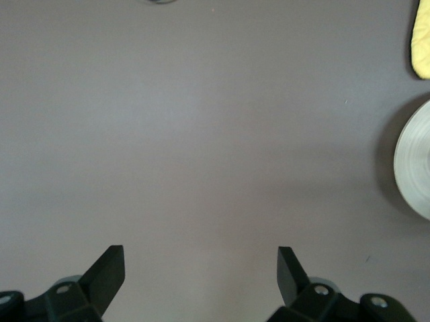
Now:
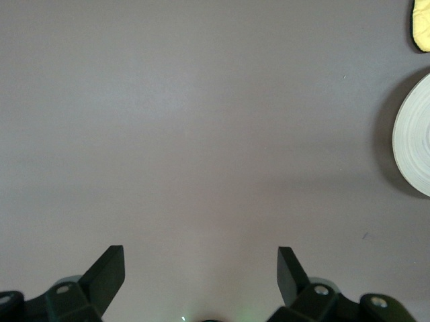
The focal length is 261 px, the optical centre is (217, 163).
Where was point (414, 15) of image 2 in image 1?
[412, 44]
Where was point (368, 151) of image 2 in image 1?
[370, 174]
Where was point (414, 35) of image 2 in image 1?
[413, 63]
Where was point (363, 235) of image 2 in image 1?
[365, 256]
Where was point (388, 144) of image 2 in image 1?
[389, 167]
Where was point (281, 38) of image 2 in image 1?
[284, 64]
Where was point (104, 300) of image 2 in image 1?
on the gripper
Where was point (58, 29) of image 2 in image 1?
[70, 52]
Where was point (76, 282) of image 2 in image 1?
on the gripper
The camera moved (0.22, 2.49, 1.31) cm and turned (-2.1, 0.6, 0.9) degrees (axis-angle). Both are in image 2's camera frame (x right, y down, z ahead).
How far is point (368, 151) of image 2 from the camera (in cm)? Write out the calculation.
Match in image 1: (370, 174)
Lens distortion: small
Without the rotation = (370, 174) rotated by (2.1, -0.6, -0.9) degrees = (366, 162)
Parallax in y = 162 - 151 = 11 px
Pixels from centre = 162 - 163 = -1 px
Depth = (focal length × move down - pixels from centre × move ahead) / parallax = (261 × 2.49 - (-1) × 1.31) / 11 = (649.89 - (-1.31)) / 11 = 651.2 / 11 = 59.2 cm
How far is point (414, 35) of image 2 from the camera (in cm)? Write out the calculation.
Match in image 1: (413, 63)
Lens distortion: small
Without the rotation = (413, 63) rotated by (2.1, -0.6, -0.9) degrees = (410, 50)
Parallax in y = 50 - 35 = 15 px
Pixels from centre = 50 - 163 = -113 px
Depth = (focal length × move down - pixels from centre × move ahead) / parallax = (261 × 2.49 - (-113) × 1.31) / 15 = (649.89 - (-148.03)) / 15 = 797.92 / 15 = 53.2 cm
